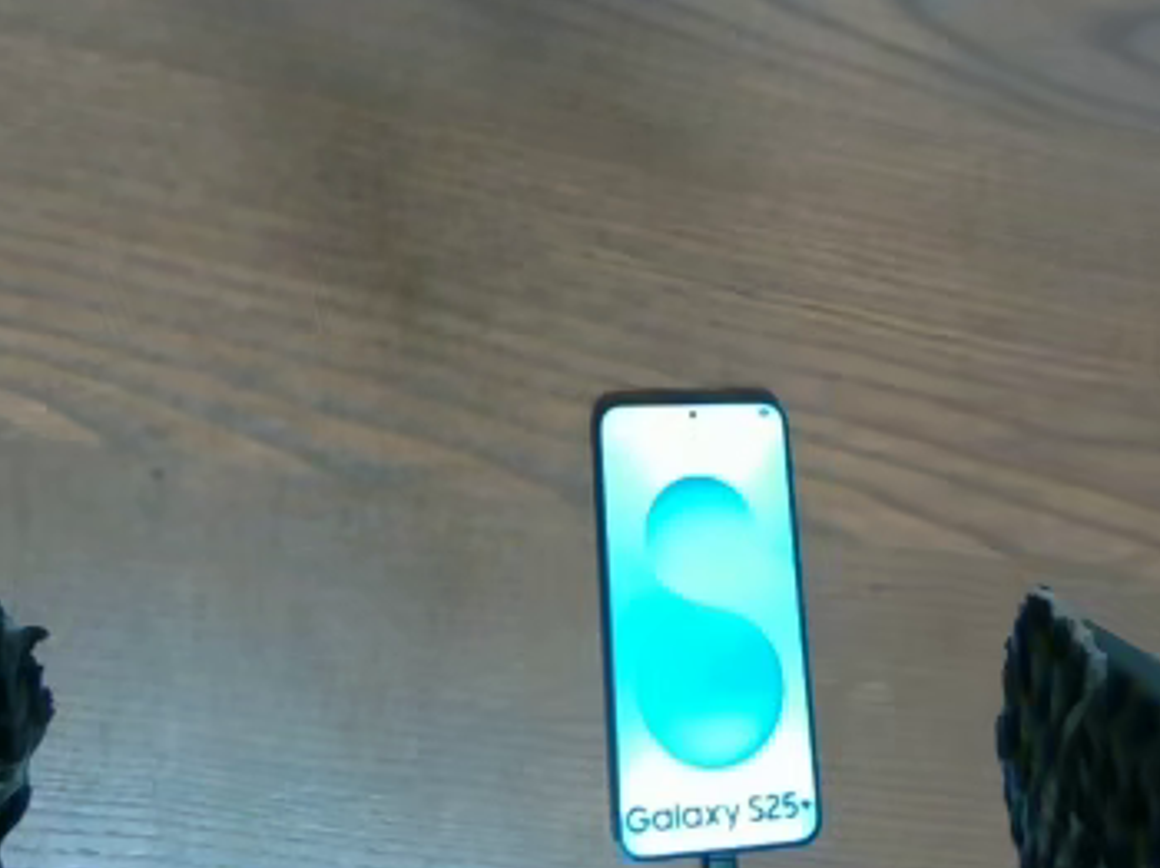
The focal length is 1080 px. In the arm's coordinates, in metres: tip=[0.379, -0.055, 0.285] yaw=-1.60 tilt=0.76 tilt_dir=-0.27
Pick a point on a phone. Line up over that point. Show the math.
Phone: pixel (710, 727)
Going straight down, the gripper lands at: (337, 620)
Gap right in the picture ≈ 0.132 m
Gap up in the picture ≈ -0.035 m
Picture right, in the arm's axes = (cos(yaw), sin(yaw)) = (cos(-1.60), sin(-1.60)) = (-0.029, -1.000)
Picture up, in the arm's axes = (-sin(yaw), cos(yaw)) = (1.000, -0.029)
Move = gap right × picture right + gap up × picture up = 0.132 × (-0.029, -1.000) + (-0.035) × (1.000, -0.029) = (-0.039, -0.131) m
Target = tip + move = (0.379, -0.055) + (-0.039, -0.131) = (0.340, -0.186) m
Length of the move = √((-0.039)² + (-0.131)²) = 0.137 m
Lined up to begin with (within 0.02 m)? 0.137 ≥ 0.02, so no
